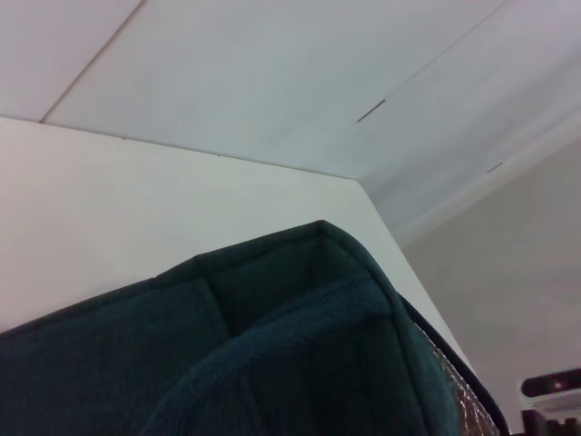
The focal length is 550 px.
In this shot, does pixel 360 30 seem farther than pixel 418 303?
No

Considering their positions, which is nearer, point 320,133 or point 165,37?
point 165,37

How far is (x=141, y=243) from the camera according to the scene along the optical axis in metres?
0.428

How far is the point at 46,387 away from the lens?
10.66 inches

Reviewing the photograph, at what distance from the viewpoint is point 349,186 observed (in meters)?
0.853

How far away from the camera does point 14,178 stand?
370 millimetres

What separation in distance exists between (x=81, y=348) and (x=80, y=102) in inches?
7.96

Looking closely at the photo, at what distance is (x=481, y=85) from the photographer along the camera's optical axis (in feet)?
2.503

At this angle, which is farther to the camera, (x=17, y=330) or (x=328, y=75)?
(x=328, y=75)

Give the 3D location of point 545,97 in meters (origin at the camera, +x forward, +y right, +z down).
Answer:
(0.952, 0.443, -0.210)

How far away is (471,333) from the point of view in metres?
1.552

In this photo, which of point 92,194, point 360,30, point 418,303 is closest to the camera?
point 92,194

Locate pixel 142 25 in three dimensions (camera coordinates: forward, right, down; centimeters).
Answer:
(37.4, -9.5, -13.1)

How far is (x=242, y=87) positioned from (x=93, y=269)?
21.2 centimetres

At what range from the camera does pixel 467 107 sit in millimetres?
819

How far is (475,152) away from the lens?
3.494 ft

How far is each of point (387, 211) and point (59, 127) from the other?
83.9cm

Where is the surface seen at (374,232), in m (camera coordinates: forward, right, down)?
(0.826, 0.133, 0.018)

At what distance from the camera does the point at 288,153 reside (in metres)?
0.671

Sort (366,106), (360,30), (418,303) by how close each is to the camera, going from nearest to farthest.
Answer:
(360,30)
(366,106)
(418,303)

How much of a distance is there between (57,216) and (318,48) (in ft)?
0.864

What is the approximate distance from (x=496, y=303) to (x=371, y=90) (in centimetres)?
109.3

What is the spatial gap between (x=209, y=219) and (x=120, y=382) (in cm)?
24.0
